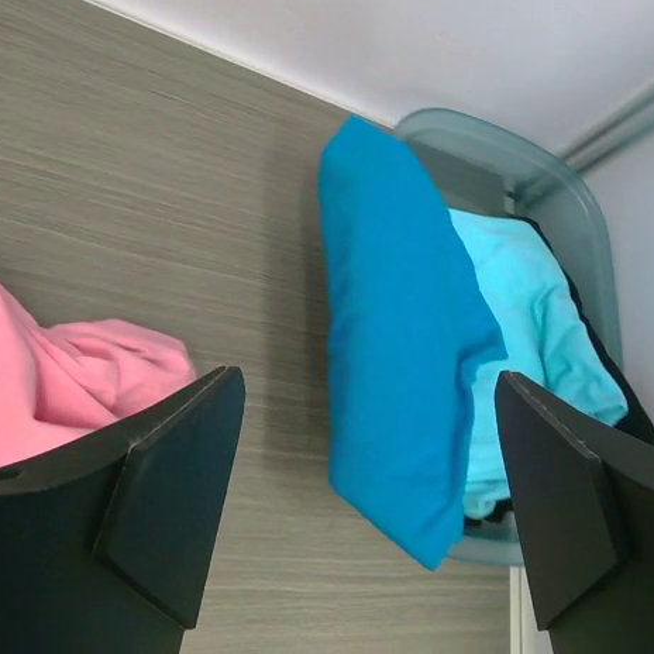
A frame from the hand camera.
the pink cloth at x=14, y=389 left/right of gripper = left
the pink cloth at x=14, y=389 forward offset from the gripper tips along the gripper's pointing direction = 0.086m
